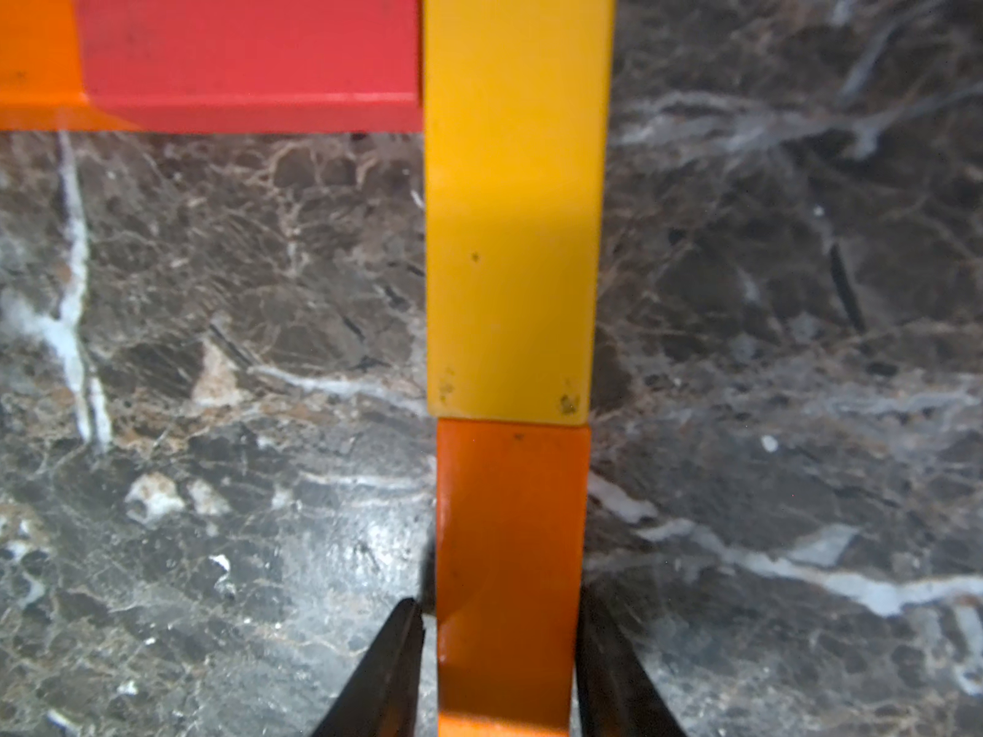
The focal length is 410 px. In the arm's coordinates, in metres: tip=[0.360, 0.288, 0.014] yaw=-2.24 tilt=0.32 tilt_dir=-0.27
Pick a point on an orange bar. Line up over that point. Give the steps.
Orange bar: pixel (512, 543)
Going straight down, the gripper lands at: (497, 614)
Offset right in the picture ≈ 0.004 m
Offset up in the picture ≈ 0.024 m
Picture right, in the arm's axes = (cos(yaw), sin(yaw)) = (cos(-2.24), sin(-2.24)) = (-0.620, -0.784)
Picture up, in the arm's axes = (-sin(yaw), cos(yaw)) = (0.784, -0.620)
Move = offset right × picture right + offset up × picture up = 0.004 × (-0.620, -0.784) + 0.024 × (0.784, -0.620) = (0.016, -0.018) m
Goal = tip + move = (0.360, 0.288) + (0.016, -0.018) = (0.376, 0.270) m
Length of the move = √(0.016² + (-0.018)²) = 0.024 m
Lined up before the move (within 0.02 m)? 0.024 ≥ 0.02, so no
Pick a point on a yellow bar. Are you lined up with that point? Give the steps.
Yellow bar: pixel (515, 222)
Going straight down, the gripper lands at: (497, 614)
Offset right in the picture ≈ 0.004 m
Offset up in the picture ≈ 0.079 m
Picture right, in the arm's axes = (cos(yaw), sin(yaw)) = (cos(-2.24), sin(-2.24)) = (-0.620, -0.784)
Picture up, in the arm's axes = (-sin(yaw), cos(yaw)) = (0.784, -0.620)
Move = offset right × picture right + offset up × picture up = 0.004 × (-0.620, -0.784) + 0.079 × (0.784, -0.620) = (0.059, -0.052) m
Goal = tip + move = (0.360, 0.288) + (0.059, -0.052) = (0.419, 0.236) m
Length of the move = √(0.059² + (-0.052)²) = 0.079 m
Lined up (within 0.02 m)? 0.079 ≥ 0.02, so no
